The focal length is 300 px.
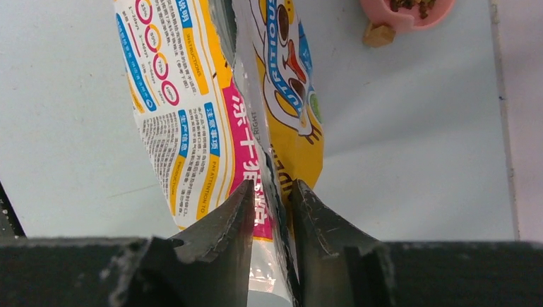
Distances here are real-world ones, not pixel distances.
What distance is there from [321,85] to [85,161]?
1.021 ft

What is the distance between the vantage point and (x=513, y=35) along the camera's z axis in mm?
475

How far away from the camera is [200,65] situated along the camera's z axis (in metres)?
0.184

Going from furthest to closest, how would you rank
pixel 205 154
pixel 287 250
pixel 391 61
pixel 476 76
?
1. pixel 476 76
2. pixel 391 61
3. pixel 205 154
4. pixel 287 250

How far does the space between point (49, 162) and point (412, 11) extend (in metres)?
0.494

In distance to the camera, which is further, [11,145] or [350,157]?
[350,157]

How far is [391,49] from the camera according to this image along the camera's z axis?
43.7 centimetres

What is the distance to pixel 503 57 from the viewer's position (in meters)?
0.492

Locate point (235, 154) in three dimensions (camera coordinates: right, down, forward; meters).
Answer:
(-0.021, 0.000, 0.182)

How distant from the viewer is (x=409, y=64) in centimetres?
44.9

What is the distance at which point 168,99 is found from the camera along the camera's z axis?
0.702 ft

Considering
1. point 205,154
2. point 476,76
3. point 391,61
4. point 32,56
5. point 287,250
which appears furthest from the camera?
point 476,76

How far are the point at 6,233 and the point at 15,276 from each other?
0.423 metres

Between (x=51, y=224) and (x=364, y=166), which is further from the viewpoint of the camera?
(x=364, y=166)

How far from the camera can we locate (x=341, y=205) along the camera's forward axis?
45.3cm

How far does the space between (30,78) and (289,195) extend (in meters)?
0.352

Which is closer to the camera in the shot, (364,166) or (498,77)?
(364,166)

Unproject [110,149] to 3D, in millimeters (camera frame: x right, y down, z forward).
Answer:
(-192, -5, 362)

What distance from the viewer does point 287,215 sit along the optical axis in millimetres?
126

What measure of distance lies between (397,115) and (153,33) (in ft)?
1.225

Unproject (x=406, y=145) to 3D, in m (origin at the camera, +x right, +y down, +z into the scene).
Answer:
(0.210, -0.012, 0.468)

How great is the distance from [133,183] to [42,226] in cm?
11.1

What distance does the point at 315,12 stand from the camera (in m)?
0.399
